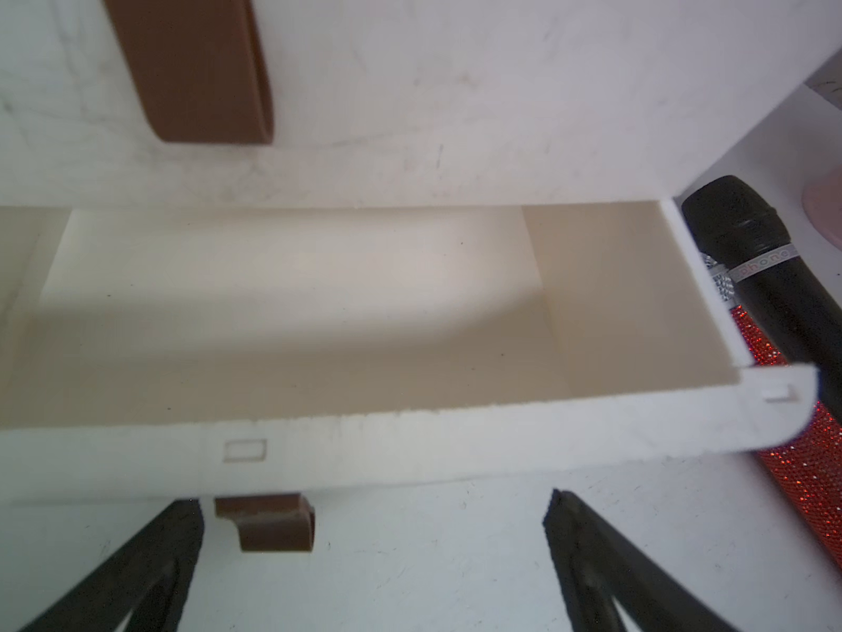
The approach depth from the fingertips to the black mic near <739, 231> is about 18.8 cm.
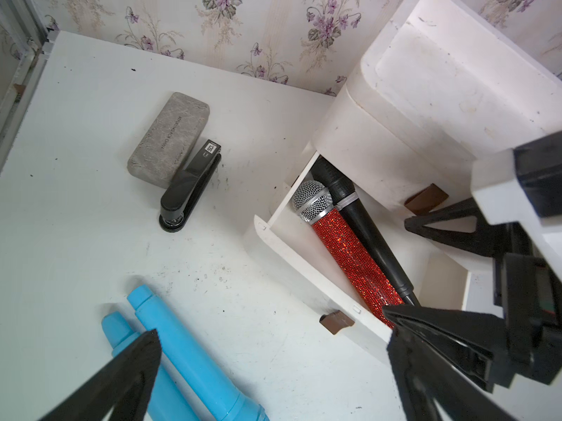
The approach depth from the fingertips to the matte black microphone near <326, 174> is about 23.6 cm.
